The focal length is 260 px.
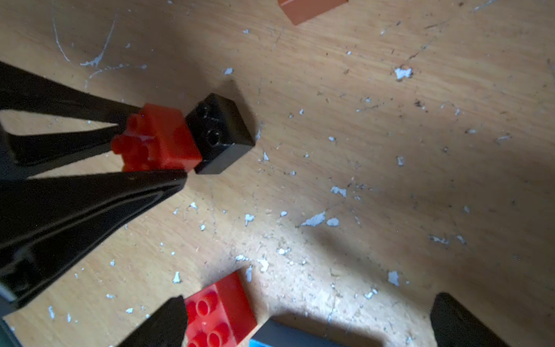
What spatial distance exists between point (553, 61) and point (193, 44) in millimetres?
190

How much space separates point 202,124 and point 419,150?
0.372ft

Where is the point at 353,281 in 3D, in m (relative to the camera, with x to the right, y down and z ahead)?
(0.039, 0.050, 0.129)

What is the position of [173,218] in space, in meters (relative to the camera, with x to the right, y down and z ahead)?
(-0.069, 0.028, 0.184)

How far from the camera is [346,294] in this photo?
0.427 feet

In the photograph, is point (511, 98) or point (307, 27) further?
point (307, 27)

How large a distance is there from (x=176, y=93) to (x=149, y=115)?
59mm

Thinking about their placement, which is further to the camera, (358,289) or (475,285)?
(358,289)

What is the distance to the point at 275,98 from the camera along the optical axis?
0.148 metres

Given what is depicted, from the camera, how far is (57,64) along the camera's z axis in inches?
9.83

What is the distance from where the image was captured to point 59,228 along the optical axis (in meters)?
0.097

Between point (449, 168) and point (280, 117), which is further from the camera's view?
point (280, 117)

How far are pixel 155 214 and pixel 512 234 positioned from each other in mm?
204

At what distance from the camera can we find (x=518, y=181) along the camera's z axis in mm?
97

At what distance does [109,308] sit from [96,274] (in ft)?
0.089

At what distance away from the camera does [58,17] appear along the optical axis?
25.0 centimetres

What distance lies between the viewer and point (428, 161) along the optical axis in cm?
11.2

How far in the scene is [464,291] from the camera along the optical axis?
10.7cm

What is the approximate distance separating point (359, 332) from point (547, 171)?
0.105 m

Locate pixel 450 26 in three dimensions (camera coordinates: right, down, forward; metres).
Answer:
(0.079, -0.062, 0.108)

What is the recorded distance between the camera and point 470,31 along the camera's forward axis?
0.341 feet
